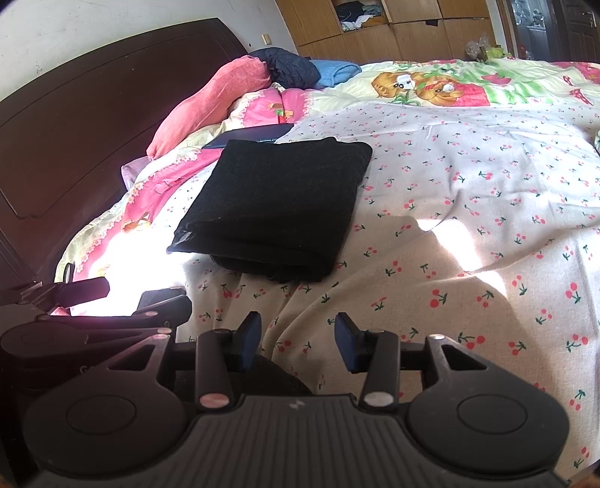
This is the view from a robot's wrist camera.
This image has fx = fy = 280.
Taking depth into account, what's the distance between pixel <272, 13> and pixel <408, 245>? Round it.
=> around 2.42 m
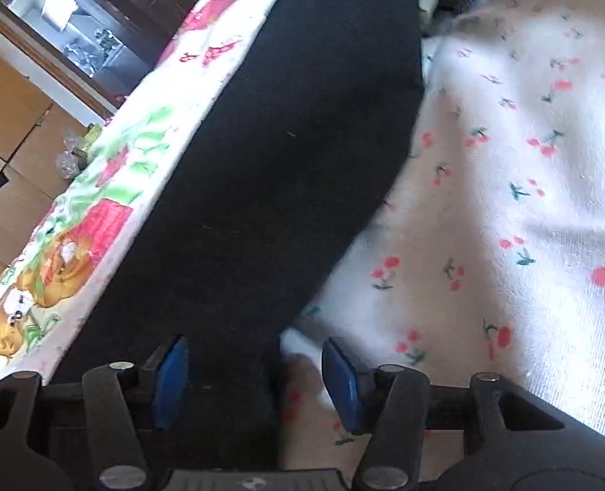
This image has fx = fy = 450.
Taking depth into account, what's the distance between pixel <36, 123> and pixel <33, 217>? Round it.
=> around 0.48 m
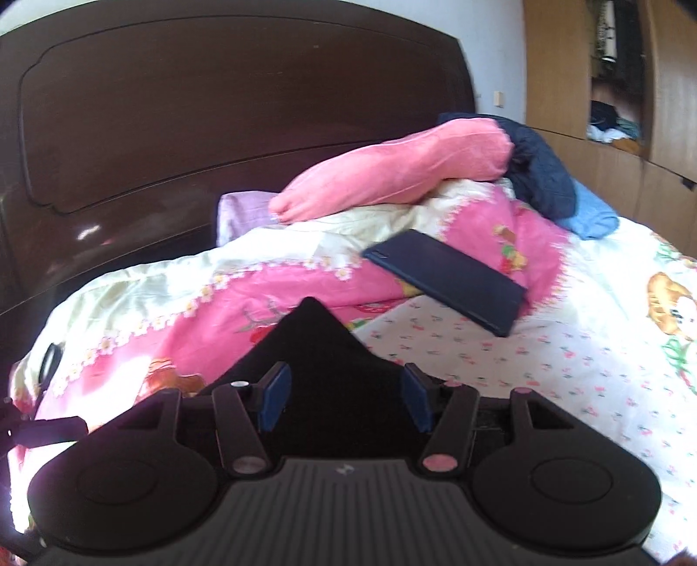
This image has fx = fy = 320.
Taking depth into account, what's the distance between pixel <426, 178> and pixel <238, 329>? Round it.
=> around 0.41 m
